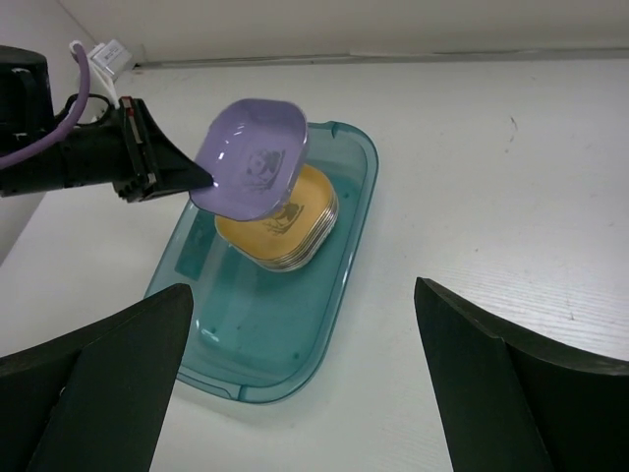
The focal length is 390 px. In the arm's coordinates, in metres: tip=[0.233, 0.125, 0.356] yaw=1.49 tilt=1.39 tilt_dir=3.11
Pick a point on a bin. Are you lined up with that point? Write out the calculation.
Bin: pixel (247, 355)
Where the gripper would land, going straight down: (398, 397)
Gap right in the image ≈ -0.187 m
Gap up in the image ≈ 0.058 m
Image right, in the arm's axes = (cos(yaw), sin(yaw)) = (cos(1.49), sin(1.49)) = (0.081, 0.997)
Image up, in the arm's axes = (-sin(yaw), cos(yaw)) = (-0.997, 0.081)
Move = gap right × image right + gap up × image up = -0.187 × (0.081, 0.997) + 0.058 × (-0.997, 0.081) = (-0.073, -0.182) m
Goal = tip + move = (0.233, 0.125) + (-0.073, -0.182) = (0.160, -0.057) m
Length of the move = √((-0.073)² + (-0.182)²) = 0.196 m
Lined up (within 0.02 m)? 0.196 ≥ 0.02, so no
